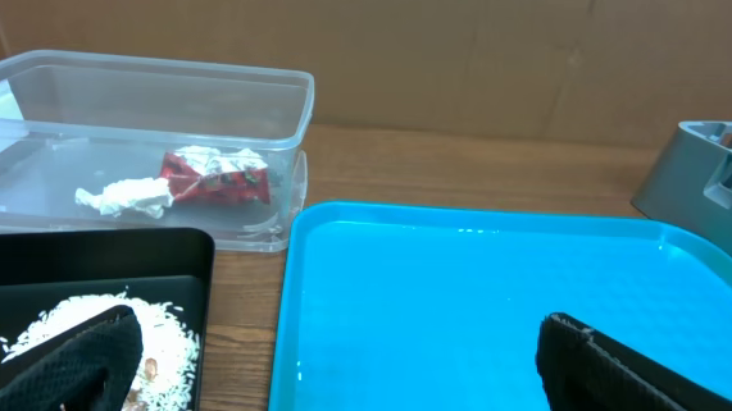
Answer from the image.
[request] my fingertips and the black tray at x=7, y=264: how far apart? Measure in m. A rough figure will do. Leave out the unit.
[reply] 0.32
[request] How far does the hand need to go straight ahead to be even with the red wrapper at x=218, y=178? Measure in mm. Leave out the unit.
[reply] 240
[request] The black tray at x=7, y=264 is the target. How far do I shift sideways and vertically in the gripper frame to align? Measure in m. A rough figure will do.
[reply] 0.25 to the left, then 0.12 down
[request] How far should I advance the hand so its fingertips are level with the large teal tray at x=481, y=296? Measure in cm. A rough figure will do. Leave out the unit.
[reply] 19
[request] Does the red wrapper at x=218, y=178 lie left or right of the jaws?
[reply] left
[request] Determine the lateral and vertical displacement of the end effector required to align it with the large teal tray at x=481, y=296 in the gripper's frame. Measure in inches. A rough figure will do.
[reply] 5 to the right, then 6 down
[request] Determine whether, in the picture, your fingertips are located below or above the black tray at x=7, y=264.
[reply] below
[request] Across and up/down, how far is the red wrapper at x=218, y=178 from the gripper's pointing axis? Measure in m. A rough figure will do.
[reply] 0.10 to the left, then 0.08 down
